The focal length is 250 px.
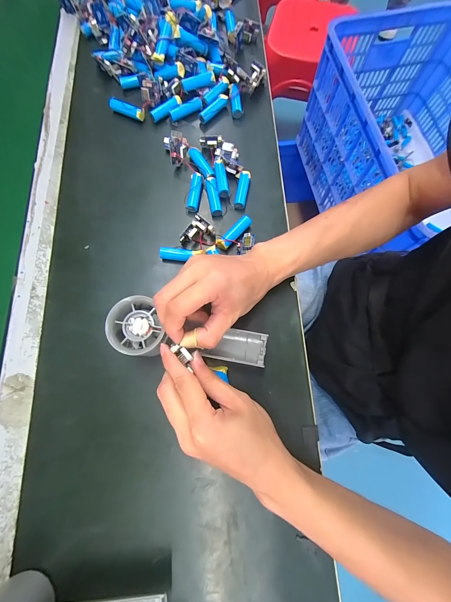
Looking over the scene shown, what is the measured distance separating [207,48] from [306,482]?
0.559 metres

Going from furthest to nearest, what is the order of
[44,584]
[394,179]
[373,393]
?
[373,393] > [394,179] > [44,584]

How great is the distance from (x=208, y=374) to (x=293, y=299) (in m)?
0.145

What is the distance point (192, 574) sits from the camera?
0.242 meters

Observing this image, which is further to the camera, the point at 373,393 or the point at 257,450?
the point at 373,393

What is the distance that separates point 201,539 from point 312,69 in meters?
1.166

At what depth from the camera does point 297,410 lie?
0.903ft

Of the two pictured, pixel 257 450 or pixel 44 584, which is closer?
pixel 257 450

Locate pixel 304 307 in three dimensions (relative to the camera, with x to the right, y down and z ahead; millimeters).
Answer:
(146, 13, 469)

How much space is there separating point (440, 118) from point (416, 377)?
0.862 metres

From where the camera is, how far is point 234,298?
231 millimetres

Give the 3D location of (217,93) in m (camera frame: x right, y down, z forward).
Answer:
(-0.012, -0.302, 0.369)

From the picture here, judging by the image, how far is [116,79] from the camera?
15.22 inches

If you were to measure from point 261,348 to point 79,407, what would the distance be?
8.12 inches

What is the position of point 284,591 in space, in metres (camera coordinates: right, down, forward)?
(0.055, 0.270, 0.236)

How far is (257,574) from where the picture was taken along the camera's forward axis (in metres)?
0.240

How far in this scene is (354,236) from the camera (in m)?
0.303

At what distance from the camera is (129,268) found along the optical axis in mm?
317

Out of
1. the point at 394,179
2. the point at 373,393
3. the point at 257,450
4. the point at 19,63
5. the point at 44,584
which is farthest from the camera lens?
the point at 19,63

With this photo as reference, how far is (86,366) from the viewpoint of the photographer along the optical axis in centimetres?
28.6

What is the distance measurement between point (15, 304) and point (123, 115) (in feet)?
1.003

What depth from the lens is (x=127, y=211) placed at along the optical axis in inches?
13.54

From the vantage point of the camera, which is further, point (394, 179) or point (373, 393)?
point (373, 393)
